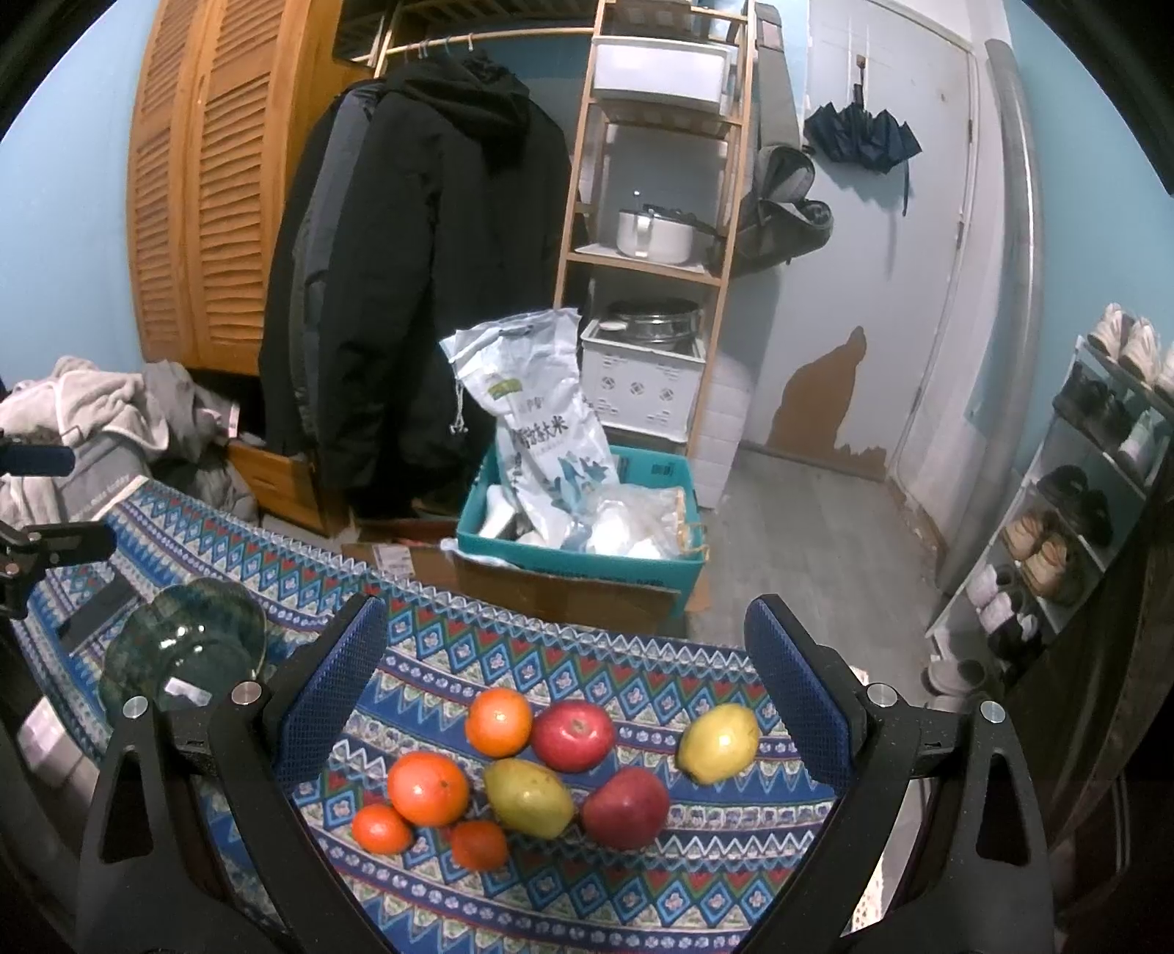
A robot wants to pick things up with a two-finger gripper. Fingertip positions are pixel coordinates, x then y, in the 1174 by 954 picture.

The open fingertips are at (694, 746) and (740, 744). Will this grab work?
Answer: No

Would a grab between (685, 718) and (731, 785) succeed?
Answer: Yes

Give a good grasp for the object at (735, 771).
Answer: [[685, 713], [749, 779]]

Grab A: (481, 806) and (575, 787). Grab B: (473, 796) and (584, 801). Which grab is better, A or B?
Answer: A

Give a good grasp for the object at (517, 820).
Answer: [[486, 824], [566, 773]]

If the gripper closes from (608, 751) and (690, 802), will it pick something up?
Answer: No

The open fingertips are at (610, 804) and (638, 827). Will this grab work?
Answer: No

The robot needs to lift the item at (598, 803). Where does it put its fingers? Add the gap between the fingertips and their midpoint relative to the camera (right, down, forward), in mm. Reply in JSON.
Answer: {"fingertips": [[593, 776], [661, 850]], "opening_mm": 88, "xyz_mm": [47, 271, 286]}

